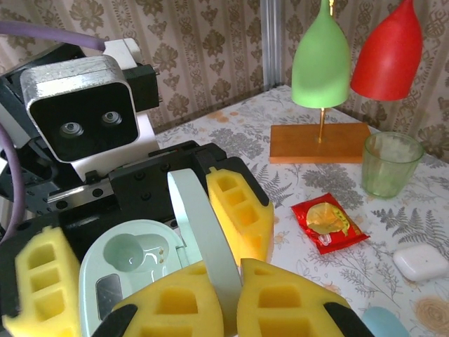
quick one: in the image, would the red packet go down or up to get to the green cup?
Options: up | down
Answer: up
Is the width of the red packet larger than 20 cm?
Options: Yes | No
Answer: No
